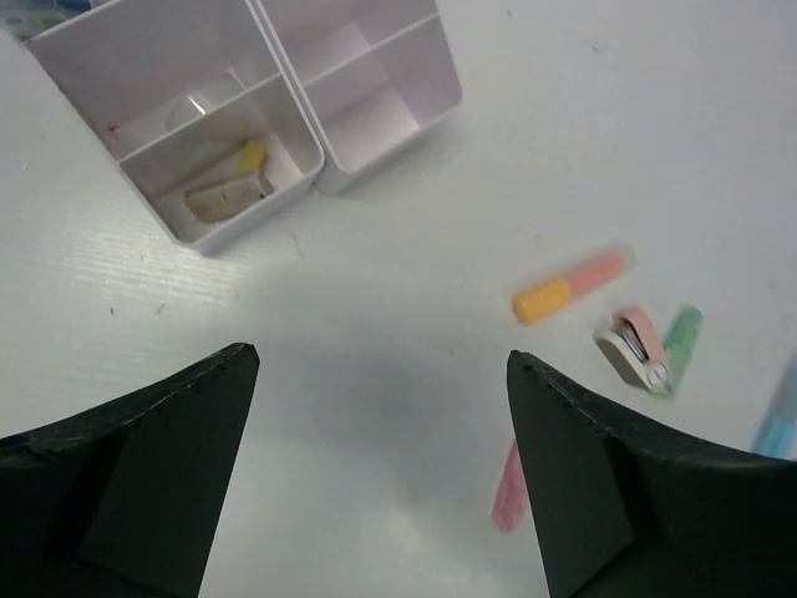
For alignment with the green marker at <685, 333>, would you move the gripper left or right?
right
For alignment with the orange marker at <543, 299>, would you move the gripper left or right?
right
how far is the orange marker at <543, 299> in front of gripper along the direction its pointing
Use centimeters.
15.8 cm
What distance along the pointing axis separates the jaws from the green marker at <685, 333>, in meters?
0.168 m
